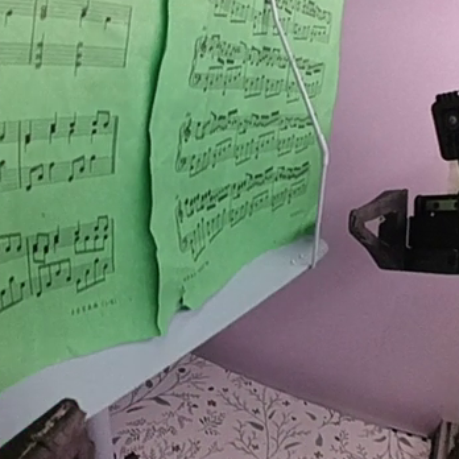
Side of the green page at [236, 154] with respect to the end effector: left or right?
Left.
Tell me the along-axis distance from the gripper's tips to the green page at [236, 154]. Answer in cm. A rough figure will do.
About 18 cm.
